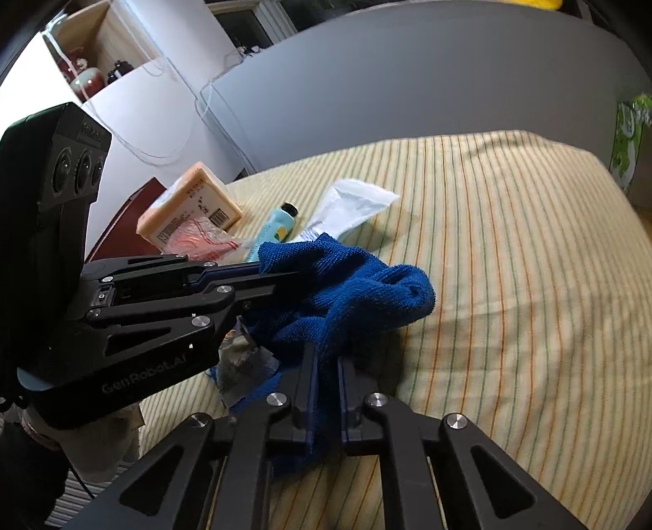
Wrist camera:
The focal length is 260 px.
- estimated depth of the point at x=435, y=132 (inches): 20.2
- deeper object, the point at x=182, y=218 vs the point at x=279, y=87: point at x=279, y=87
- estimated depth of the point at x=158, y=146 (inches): 20.2
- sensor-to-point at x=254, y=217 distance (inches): 11.0
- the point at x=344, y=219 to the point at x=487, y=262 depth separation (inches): 2.3
